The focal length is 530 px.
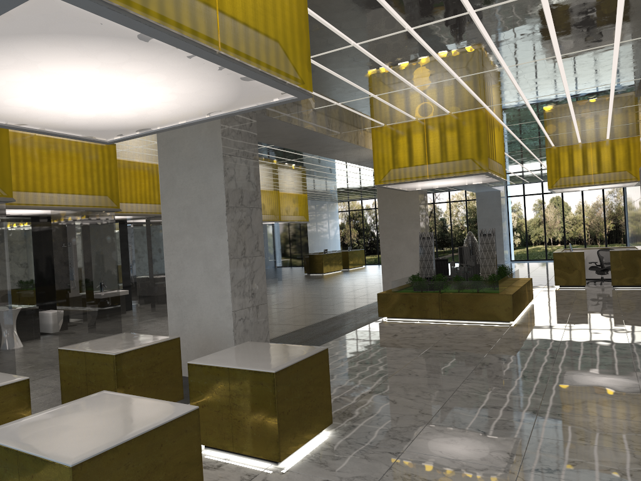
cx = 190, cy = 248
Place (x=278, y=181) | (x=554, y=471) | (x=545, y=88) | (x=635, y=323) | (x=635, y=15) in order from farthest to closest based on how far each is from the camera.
1. (x=278, y=181)
2. (x=635, y=323)
3. (x=545, y=88)
4. (x=635, y=15)
5. (x=554, y=471)

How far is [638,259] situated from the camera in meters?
20.8

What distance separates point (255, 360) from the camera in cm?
679

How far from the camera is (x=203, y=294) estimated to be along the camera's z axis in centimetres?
1056

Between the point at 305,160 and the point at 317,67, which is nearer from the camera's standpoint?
the point at 317,67

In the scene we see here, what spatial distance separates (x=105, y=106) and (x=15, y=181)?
8.91 m

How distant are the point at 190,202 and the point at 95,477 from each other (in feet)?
23.7

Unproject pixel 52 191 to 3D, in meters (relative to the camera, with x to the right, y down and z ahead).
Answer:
(-3.76, -1.55, 14.59)

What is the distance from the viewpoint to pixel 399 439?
22.6ft

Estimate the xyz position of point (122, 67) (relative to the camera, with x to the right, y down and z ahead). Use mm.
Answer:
(-557, -1487, 4398)

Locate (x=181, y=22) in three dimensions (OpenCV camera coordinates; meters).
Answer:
(-0.06, -1.62, 3.83)

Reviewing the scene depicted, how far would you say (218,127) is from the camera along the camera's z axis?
10.2m

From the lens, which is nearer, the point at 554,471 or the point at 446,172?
the point at 554,471

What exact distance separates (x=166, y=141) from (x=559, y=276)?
19.8 metres

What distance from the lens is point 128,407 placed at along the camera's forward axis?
5.09m

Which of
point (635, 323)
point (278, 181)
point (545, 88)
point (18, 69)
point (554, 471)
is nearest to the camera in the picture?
point (18, 69)

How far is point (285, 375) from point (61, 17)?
15.2 feet

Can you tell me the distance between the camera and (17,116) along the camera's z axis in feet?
18.9

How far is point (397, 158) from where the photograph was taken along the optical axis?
15818 mm

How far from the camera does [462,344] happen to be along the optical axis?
12.4 meters

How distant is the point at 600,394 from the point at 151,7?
29.3 ft

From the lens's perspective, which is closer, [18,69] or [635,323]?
[18,69]

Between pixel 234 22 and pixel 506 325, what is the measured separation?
13.6m
